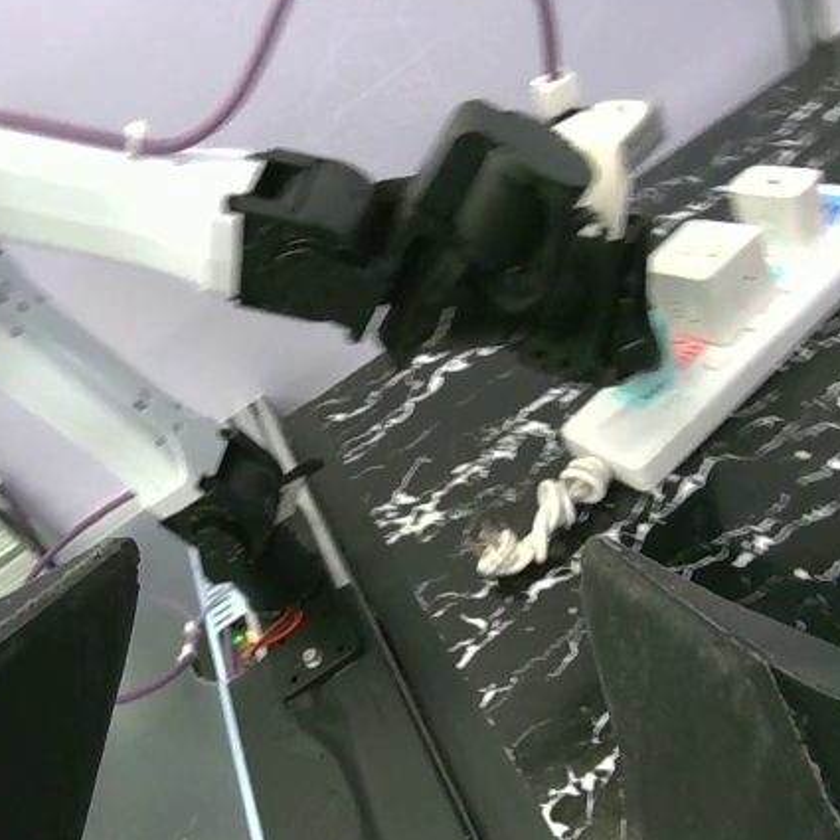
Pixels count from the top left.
If the next step is grabbing the white power strip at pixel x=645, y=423, which way, right or left in the camera image, should the gripper head? right
In the camera's view, would moving the gripper a little to the right bring it sideways nearer to the white power strip? yes
If you read the image row by row starting at the bottom edge, which of the plug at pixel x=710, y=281 or the white power strip comes up first? the white power strip
